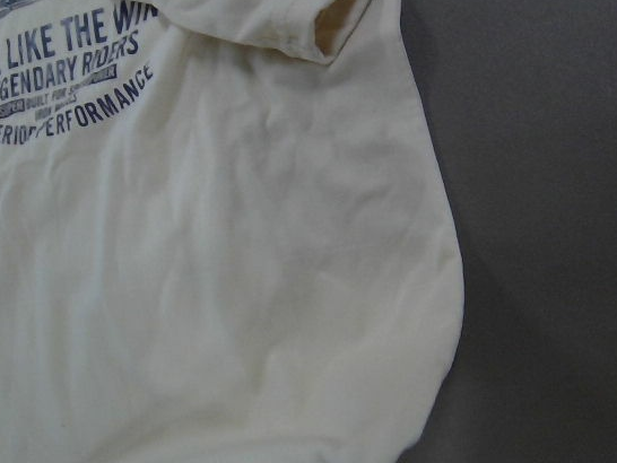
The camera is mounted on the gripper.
Let me know the depth of the spot at pixel (367, 392). Round it. Don't use digits.
=> twenty centimetres
Depth of the spot at pixel (133, 368) from the viewer? Round it. Don't use digits.
=> twenty-five centimetres
Depth check: is the spot at pixel (470, 444) in front of the spot at pixel (16, 45) from the camera's point of view? Return a boolean.
=> true
How far off is the spot at pixel (600, 190) from the spot at pixel (470, 444)? Round it. Don't use digits.
=> eleven centimetres
Which is closer: the spot at pixel (600, 190), the spot at pixel (258, 173)?
=> the spot at pixel (600, 190)
What's the depth to the spot at pixel (411, 113)? Round it. Don't use digits.
=> twenty-one centimetres
Distance from the spot at pixel (367, 392) to the spot at pixel (16, 45)? Round it. Don't use digits.
=> twenty-six centimetres
